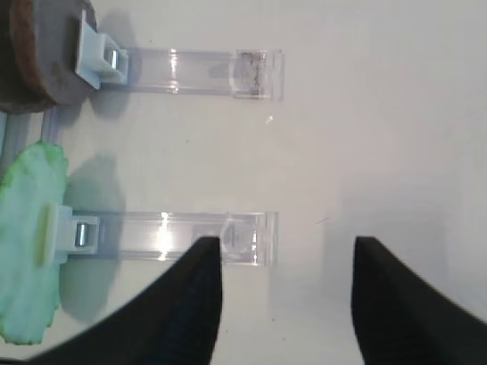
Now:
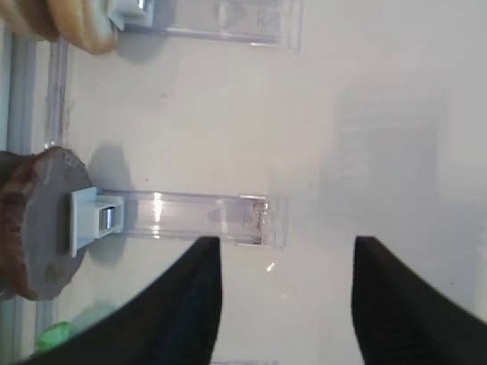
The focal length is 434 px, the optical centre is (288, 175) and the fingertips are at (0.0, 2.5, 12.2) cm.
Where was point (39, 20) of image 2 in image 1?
out of view
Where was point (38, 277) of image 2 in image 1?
[45, 61]
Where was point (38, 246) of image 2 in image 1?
[48, 31]
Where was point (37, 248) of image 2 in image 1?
[47, 31]
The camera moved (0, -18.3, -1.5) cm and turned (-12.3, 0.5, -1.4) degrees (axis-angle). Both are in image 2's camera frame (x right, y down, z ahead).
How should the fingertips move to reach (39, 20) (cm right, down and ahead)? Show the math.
Same point in image 1: out of view, so can't triangulate
Depth ~ 24.9 cm
Right of the camera ~ -14.1 cm
Down from the camera ~ -8.8 cm
Offset = (right, down, depth) - fingertips = (-14.1, -8.8, 24.9) - (0.0, 2.5, 12.2) = (-14.1, -11.3, 12.7) cm
Between the fingers? no
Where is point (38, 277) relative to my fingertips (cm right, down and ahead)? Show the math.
Same point in image 1: (45, 61)
Lens distortion: small
With the camera's turn undone = (45, 61) rotated by (12.3, -0.5, 1.4) degrees = (23, -54)
Disparity in y = -54 - 277 = -331 px
Pixels from centre = -54 - 175 = -229 px
Depth = (focal length * move down - pixels from centre * move ahead) / disparity = (434 * (-18.3) - (-229) * (-1.5)) / (-331) = (-7942.2 - 343.5) / (-331) = -8285.7 / (-331) = 25.0 cm
Right of the camera ~ -14.2 cm
Down from the camera ~ 5.8 cm
Offset = (right, down, depth) - fingertips = (-14.2, 5.8, 25.0) - (0.0, 2.5, 12.2) = (-14.2, 3.3, 12.8) cm
Between the fingers? no
